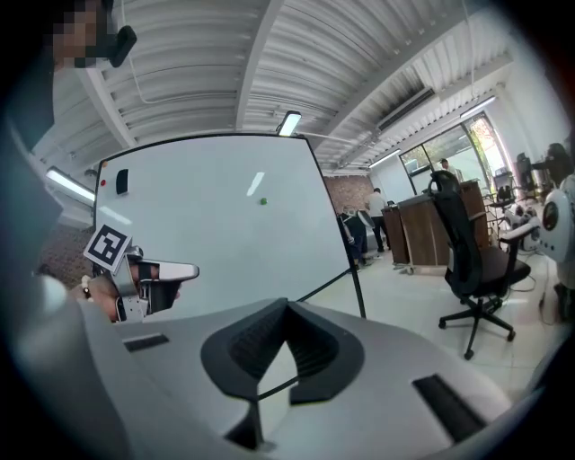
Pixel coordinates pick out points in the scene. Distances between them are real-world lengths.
The estimated distance from the point at (400, 283) to the point at (351, 123) is 3.2 meters.
Measured from the camera, the point at (300, 164) is 0.8 meters away.
Measured in 3D, the distance from the point at (372, 114) to the point at (370, 302) is 3.5 meters.
